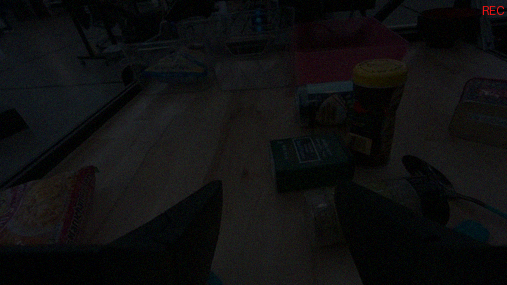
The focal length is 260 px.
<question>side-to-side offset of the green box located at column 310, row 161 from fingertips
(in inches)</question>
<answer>right: 1.8</answer>
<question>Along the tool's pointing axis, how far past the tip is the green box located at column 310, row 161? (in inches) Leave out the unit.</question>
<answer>5.5</answer>
